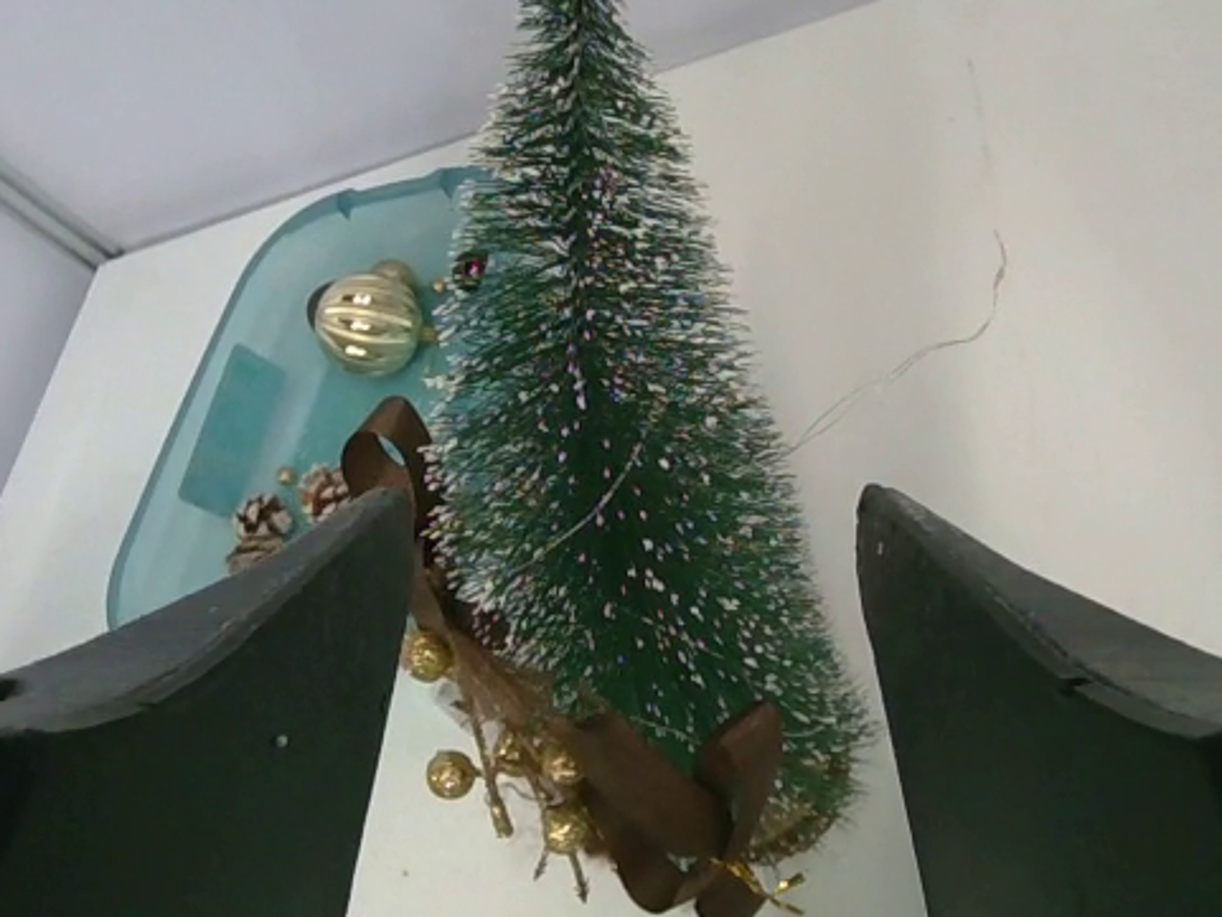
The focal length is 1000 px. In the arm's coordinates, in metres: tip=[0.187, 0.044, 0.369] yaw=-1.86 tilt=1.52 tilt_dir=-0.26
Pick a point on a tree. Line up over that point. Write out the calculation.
Tree: pixel (608, 461)
Going straight down, the gripper lands at: (1008, 888)
Gap right in the picture ≈ -0.031 m
Gap up in the picture ≈ 0.045 m
Picture right, in the arm's axes = (cos(yaw), sin(yaw)) = (cos(-1.86), sin(-1.86)) = (-0.285, -0.958)
Picture up, in the arm's axes = (-sin(yaw), cos(yaw)) = (0.958, -0.285)
Move = gap right × picture right + gap up × picture up = -0.031 × (-0.285, -0.958) + 0.045 × (0.958, -0.285) = (0.052, 0.017) m
Target = tip + move = (0.187, 0.044) + (0.052, 0.017) = (0.239, 0.061) m
Length of the move = √(0.052² + 0.017²) = 0.055 m
Lined up to begin with (within 0.02 m)? 0.055 ≥ 0.02, so no
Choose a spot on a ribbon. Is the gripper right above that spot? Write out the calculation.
Ribbon: pixel (659, 816)
Going straight down, the gripper lands at: (1008, 888)
Gap right in the picture ≈ -0.055 m
Gap up in the picture ≈ -0.012 m (as if seen from straight overhead; perspective puts the point's pixel above the landing spot)
Picture right, in the arm's axes = (cos(yaw), sin(yaw)) = (cos(-1.86), sin(-1.86)) = (-0.285, -0.958)
Picture up, in the arm's axes = (-sin(yaw), cos(yaw)) = (0.958, -0.285)
Move = gap right × picture right + gap up × picture up = -0.055 × (-0.285, -0.958) + (-0.012) × (0.958, -0.285) = (0.004, 0.056) m
Target = tip + move = (0.187, 0.044) + (0.004, 0.056) = (0.191, 0.100) m
Length of the move = √(0.004² + 0.056²) = 0.056 m
Lined up (within 0.02 m)? 0.056 ≥ 0.02, so no
